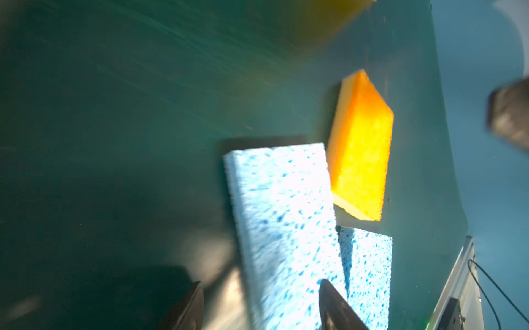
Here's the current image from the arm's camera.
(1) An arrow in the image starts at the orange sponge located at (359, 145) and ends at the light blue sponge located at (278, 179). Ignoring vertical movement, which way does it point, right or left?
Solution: Left.
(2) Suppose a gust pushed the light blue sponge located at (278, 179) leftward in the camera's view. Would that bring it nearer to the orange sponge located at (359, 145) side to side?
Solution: No.
